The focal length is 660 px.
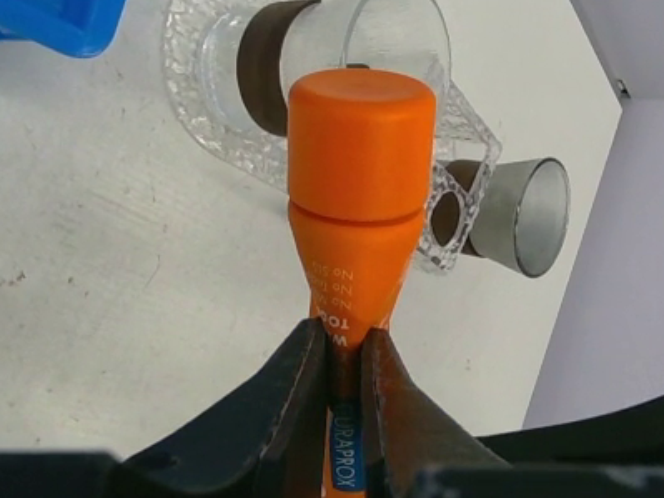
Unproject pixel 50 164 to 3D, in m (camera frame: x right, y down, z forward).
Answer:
(-0.127, -0.038, 0.304)

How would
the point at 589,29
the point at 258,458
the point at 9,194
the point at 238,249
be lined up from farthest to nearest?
1. the point at 589,29
2. the point at 238,249
3. the point at 9,194
4. the point at 258,458

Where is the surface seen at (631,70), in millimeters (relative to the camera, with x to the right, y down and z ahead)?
(374, -222, 799)

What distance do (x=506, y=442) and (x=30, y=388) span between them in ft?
0.764

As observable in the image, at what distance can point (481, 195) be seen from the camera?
425mm

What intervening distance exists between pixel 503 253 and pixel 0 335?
294 millimetres

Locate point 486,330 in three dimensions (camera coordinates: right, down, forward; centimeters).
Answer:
(15.7, 8.2, 65.2)

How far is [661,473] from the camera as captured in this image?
0.105 ft

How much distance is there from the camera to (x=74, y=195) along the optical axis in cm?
31.4

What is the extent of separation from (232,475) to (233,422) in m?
0.024

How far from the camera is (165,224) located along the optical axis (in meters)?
0.354

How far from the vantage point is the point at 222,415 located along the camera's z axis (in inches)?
3.58

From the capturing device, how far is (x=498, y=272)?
25.50 inches

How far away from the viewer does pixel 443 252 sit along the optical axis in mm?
409

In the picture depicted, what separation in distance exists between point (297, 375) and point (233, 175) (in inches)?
11.22

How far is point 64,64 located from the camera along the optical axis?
0.299 m

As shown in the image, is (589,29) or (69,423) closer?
(69,423)

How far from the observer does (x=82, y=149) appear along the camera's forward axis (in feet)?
1.027

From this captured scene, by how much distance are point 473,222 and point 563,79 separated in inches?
13.09

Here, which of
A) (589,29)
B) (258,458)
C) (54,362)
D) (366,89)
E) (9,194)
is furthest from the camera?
(589,29)

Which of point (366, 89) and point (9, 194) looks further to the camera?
point (9, 194)

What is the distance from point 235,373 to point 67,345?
114 millimetres

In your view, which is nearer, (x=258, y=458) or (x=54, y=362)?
(x=258, y=458)
